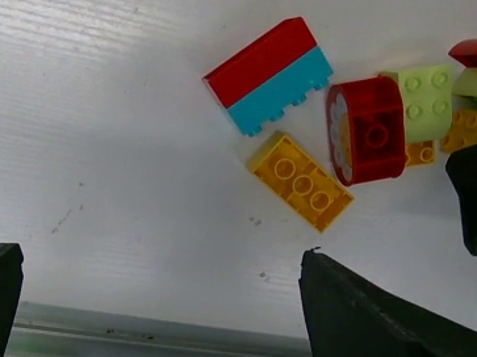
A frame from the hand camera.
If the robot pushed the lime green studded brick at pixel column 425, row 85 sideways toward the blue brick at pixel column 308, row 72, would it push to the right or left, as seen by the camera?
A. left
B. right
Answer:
A
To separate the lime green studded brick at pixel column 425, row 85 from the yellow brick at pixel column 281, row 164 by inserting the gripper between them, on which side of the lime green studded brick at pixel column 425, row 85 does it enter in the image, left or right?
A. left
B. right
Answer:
A
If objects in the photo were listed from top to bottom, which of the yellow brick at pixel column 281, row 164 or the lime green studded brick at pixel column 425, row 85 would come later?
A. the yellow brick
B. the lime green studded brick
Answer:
A
